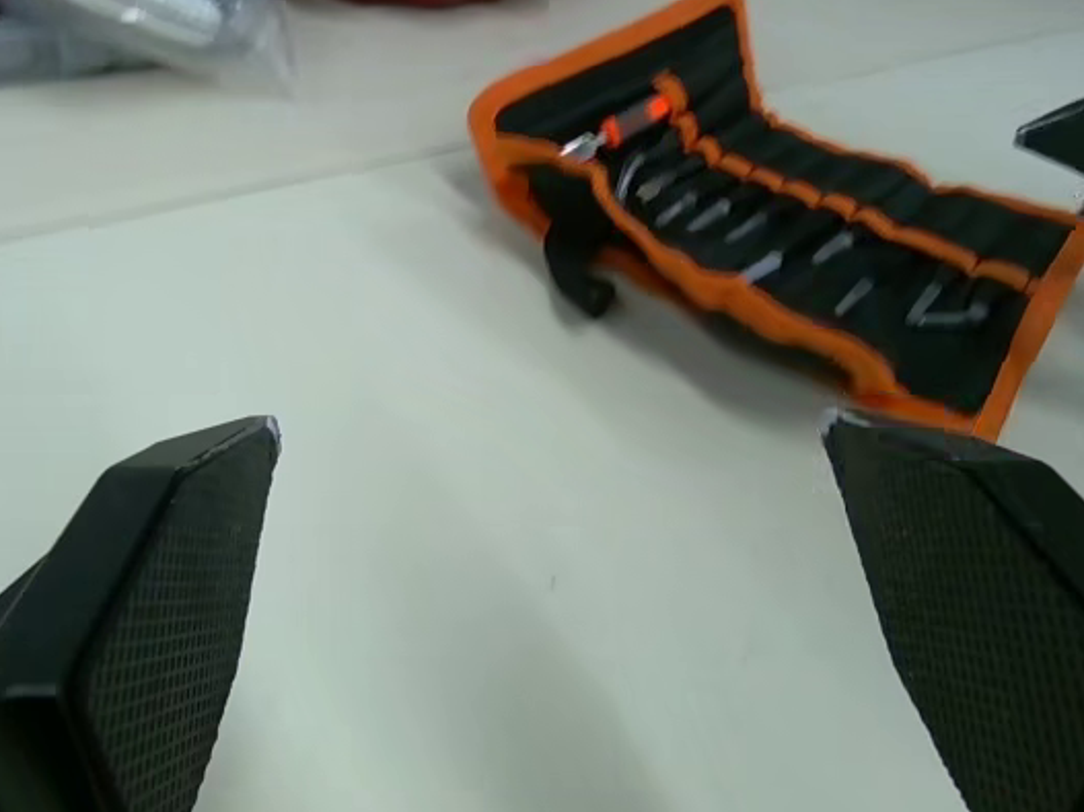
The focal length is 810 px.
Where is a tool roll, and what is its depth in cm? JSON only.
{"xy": [636, 146], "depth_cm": 31.2}
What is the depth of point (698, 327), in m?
0.255
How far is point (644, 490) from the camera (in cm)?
20.5
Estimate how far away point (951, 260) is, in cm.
28.7
